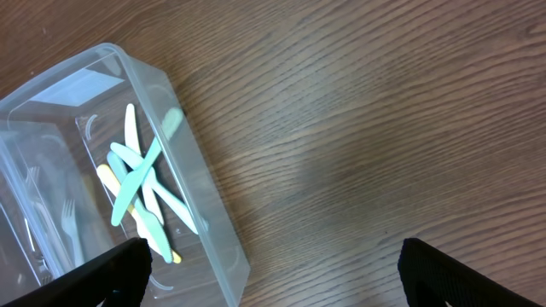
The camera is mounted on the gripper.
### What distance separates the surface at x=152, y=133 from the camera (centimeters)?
37.2 centimeters

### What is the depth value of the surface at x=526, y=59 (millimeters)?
287 millimeters

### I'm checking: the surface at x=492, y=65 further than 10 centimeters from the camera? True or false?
True

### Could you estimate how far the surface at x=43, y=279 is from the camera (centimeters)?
44.2 centimeters

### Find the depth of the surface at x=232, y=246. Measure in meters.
0.340 meters

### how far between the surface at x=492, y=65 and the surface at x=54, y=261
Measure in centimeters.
52.7 centimeters

